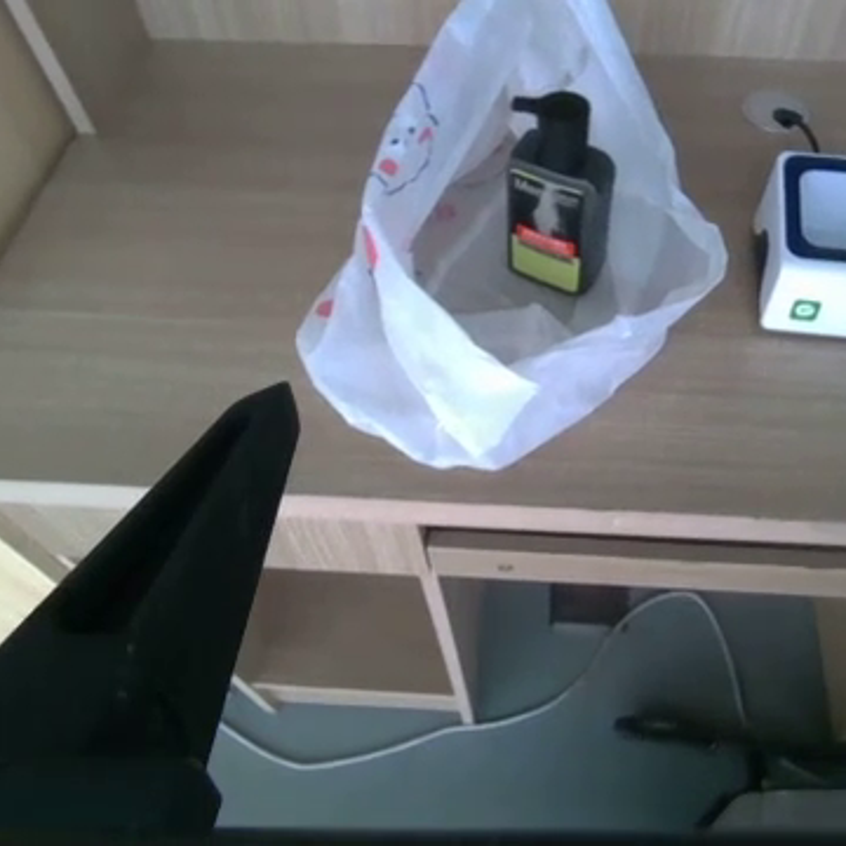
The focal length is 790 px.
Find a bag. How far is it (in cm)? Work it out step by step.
Position in the image: (461, 360)
Opposite edges: (378, 158), (675, 320)
Size in the image = √((675 - 378)² + (320 - 158)²) = 338 px
Actual size ≈ 18.7 cm
Distance = focal length × actual size / size in the image = 790 × 18.7 / 338 = 43.7 cm
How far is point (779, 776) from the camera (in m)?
1.024
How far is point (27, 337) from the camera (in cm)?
52.4
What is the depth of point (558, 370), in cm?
42.0
